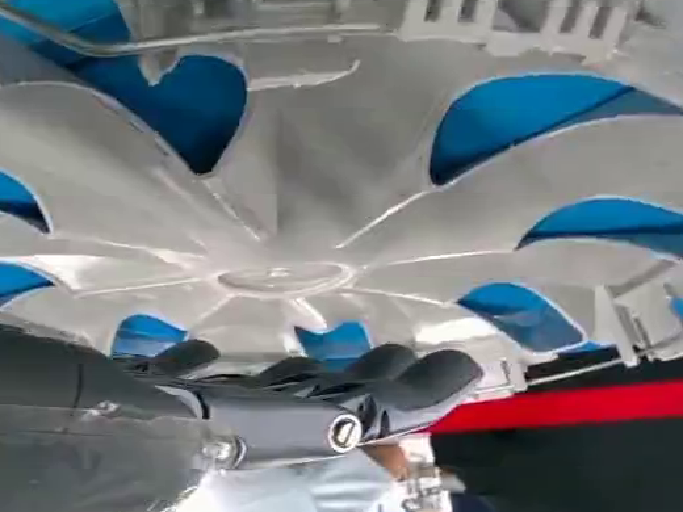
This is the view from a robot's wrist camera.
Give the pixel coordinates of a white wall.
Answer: I don't see a white wall.
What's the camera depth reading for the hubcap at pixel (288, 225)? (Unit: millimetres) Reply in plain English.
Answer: Its depth is about 232 mm.
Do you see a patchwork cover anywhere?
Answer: no
